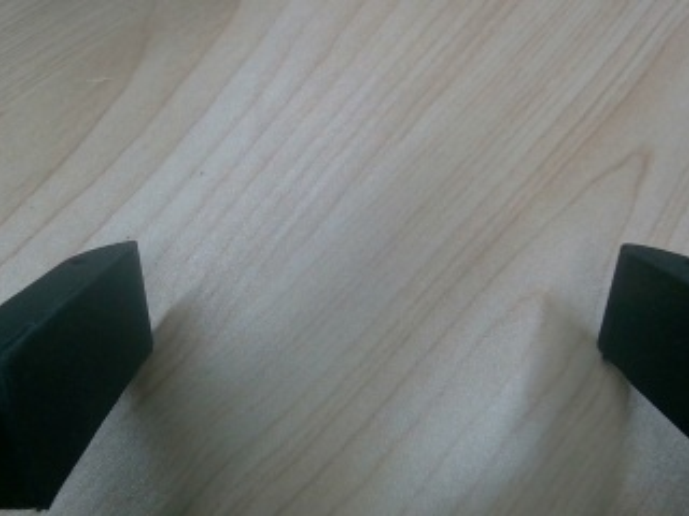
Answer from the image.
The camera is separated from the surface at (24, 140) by 14.7 centimeters.
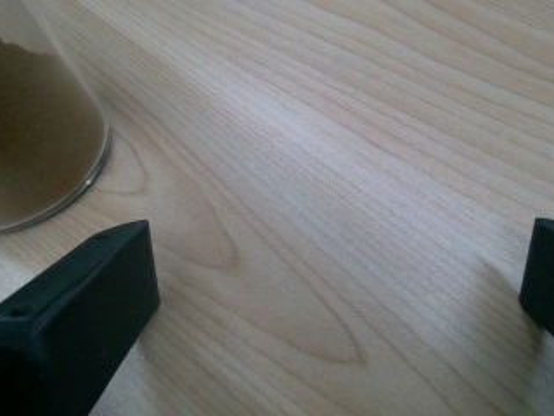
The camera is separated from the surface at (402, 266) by 12.3 centimeters.
